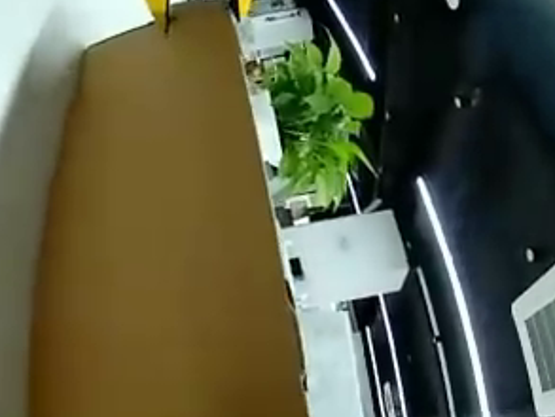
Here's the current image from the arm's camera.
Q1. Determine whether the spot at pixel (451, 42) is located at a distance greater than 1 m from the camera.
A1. Yes

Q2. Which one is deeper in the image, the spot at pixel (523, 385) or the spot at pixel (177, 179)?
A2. spot at pixel (523, 385)

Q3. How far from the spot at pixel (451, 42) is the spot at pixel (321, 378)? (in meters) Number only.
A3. 3.24

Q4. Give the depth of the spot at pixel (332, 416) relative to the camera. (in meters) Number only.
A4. 1.12

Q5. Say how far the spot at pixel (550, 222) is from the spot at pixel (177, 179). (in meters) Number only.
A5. 2.96

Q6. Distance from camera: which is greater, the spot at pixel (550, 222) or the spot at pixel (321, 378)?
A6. spot at pixel (550, 222)

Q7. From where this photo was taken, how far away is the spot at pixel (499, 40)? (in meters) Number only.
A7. 2.51

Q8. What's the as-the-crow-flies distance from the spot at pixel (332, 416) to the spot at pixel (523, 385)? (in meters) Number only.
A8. 2.65

